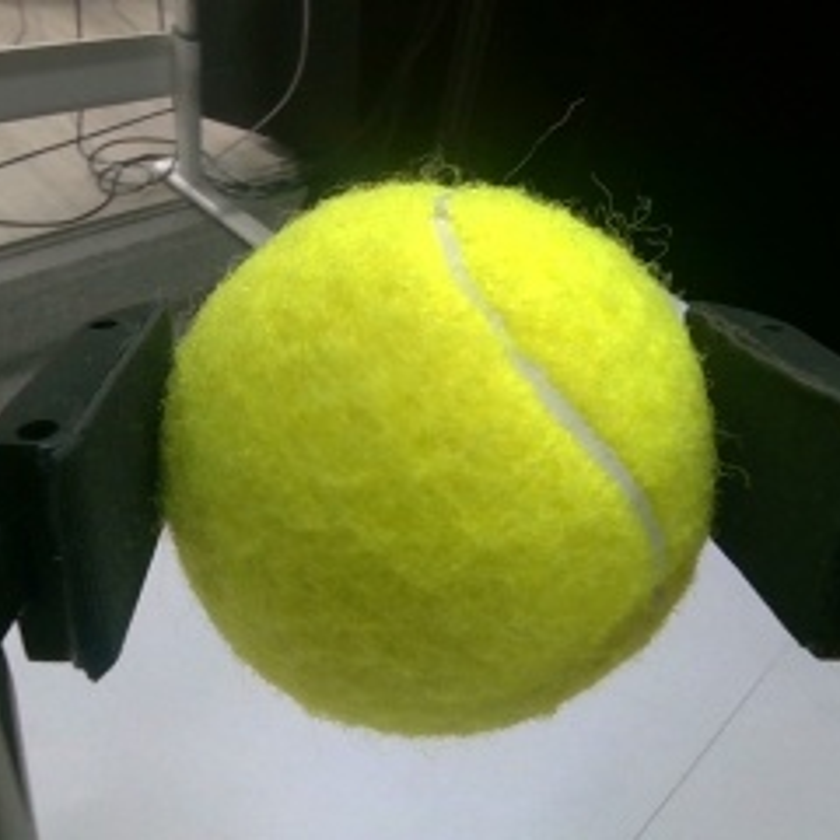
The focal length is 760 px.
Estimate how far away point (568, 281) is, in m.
0.084
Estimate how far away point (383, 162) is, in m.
1.880
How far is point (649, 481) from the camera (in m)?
0.083
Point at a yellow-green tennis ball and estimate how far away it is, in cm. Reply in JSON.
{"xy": [435, 428], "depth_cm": 7.8}
